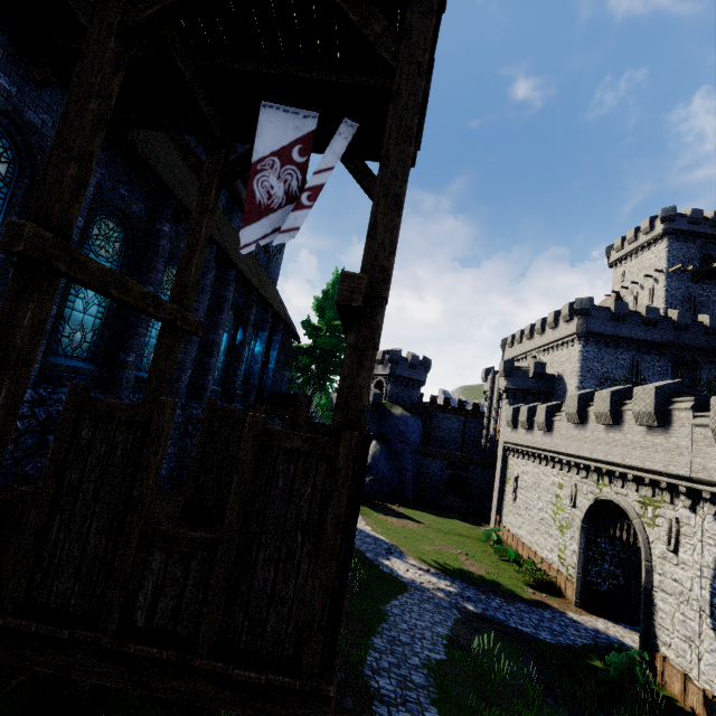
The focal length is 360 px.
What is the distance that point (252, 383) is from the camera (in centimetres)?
2072

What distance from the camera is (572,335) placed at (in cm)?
3684

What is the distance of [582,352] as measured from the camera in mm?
35500

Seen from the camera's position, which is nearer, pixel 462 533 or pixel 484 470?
pixel 462 533

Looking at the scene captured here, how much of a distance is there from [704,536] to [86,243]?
22.8 meters

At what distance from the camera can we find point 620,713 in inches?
493

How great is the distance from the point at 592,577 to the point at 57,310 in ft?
90.5

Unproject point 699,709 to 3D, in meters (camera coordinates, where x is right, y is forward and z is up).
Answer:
(12.31, 12.90, -12.68)

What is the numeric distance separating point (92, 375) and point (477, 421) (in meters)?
47.0

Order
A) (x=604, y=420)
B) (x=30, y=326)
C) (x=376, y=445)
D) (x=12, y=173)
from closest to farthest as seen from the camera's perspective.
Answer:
(x=30, y=326) → (x=12, y=173) → (x=604, y=420) → (x=376, y=445)

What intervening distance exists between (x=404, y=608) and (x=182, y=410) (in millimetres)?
12971

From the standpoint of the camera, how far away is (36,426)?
7.21m

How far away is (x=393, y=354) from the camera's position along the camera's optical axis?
152 ft

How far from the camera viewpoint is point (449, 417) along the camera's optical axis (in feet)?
162

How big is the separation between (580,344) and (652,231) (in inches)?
887

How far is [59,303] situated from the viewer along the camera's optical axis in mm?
7797

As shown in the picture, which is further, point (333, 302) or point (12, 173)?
point (333, 302)

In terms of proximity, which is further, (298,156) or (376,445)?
(376,445)

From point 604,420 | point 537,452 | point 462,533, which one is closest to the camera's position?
point 604,420

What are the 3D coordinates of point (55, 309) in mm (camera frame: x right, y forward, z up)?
(-6198, 7332, 997)

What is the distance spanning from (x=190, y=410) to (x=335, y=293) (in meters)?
16.2

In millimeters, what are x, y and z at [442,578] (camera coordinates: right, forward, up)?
(4966, 21047, -12990)

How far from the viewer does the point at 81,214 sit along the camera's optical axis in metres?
7.56
